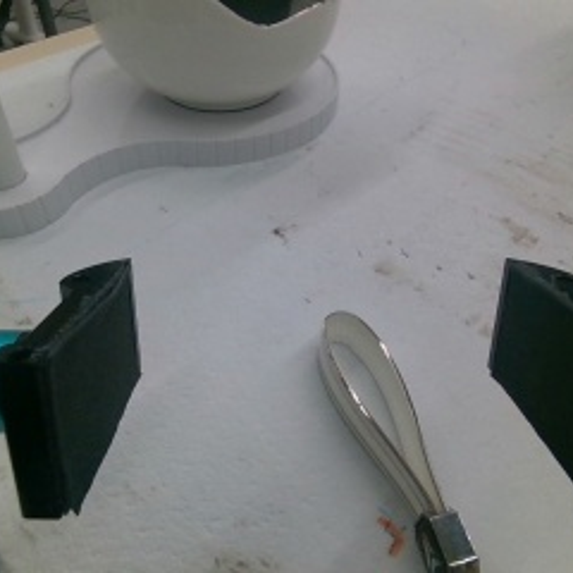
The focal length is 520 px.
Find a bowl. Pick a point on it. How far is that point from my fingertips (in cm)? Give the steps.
Where the fingertips would meet: pixel (314, 321), depth ≈ 11.4 cm
Bowl: pixel (216, 53), depth ≈ 24.6 cm
Forward = object depth - fingertip depth = 24.6 - 11.4 = 13.2 cm
Right of the fingertips ≈ -3.5 cm
Down from the fingertips ≈ -11.8 cm
Distance = √(forward² + right² + down²) = √(13.2² + (-3.5)² + (-11.8)²) = 18.0 cm
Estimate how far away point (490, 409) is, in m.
0.18
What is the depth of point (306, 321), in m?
0.21
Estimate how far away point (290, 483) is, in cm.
16.3
